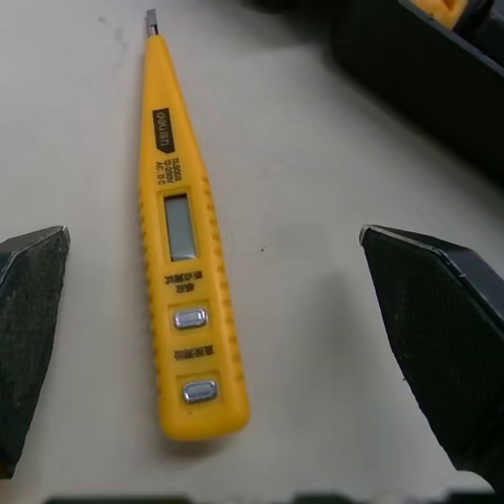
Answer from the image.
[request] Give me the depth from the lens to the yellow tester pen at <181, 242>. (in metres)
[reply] 0.098 m
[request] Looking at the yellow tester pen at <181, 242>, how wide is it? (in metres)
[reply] 0.018 m
